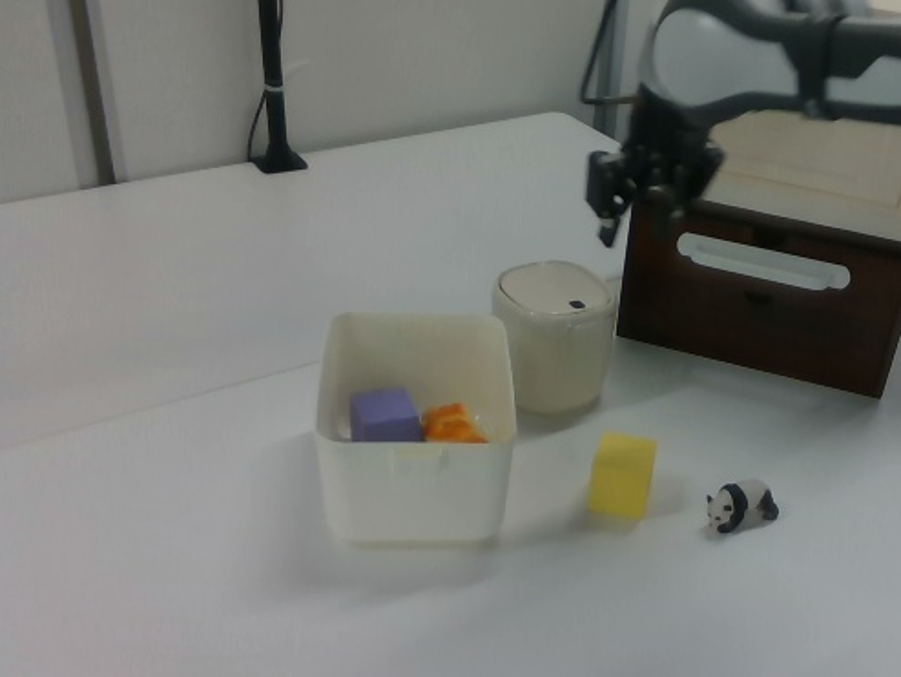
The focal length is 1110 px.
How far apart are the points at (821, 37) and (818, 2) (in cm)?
10.2
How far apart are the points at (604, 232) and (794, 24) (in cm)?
36.2
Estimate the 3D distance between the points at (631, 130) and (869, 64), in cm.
32.2
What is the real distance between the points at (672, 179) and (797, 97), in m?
0.30
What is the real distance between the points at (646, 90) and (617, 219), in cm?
13.2
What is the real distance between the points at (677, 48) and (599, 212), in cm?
26.0
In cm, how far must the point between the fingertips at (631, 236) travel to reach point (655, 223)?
3.1
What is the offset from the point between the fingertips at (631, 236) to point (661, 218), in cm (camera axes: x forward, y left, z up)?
0.2, -2.9, 1.8
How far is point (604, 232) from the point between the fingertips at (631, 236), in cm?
4.4
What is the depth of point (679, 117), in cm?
94.5
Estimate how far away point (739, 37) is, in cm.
74.7
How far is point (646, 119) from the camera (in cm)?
96.2
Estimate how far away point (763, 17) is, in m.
0.74
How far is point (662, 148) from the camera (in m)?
0.97
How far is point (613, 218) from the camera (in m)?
1.03
